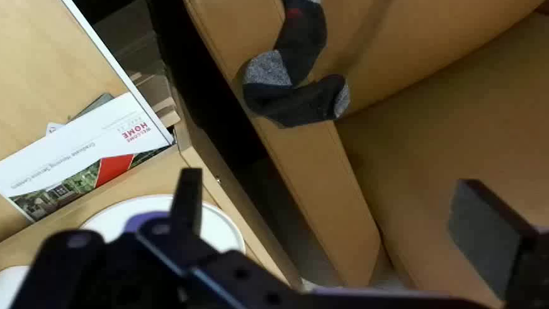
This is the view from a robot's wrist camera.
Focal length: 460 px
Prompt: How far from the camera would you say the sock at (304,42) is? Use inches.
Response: 22.4 in

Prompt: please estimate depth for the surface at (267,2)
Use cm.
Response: 53.8 cm

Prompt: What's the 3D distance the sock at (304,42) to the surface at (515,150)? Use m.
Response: 0.451 m

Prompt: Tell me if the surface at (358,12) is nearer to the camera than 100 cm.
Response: yes

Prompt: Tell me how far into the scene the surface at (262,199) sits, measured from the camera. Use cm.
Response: 116.6 cm

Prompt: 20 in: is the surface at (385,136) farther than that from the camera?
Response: yes

